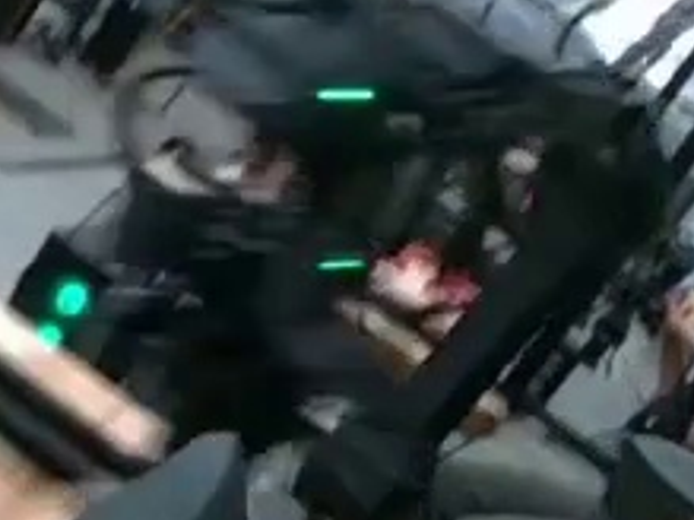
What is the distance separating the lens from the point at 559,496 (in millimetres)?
2204

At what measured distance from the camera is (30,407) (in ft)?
2.63

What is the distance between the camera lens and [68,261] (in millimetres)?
2337

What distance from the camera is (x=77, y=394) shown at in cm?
87.9

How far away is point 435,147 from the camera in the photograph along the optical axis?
47.8 cm

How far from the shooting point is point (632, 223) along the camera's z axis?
667 mm

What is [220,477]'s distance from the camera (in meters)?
0.09
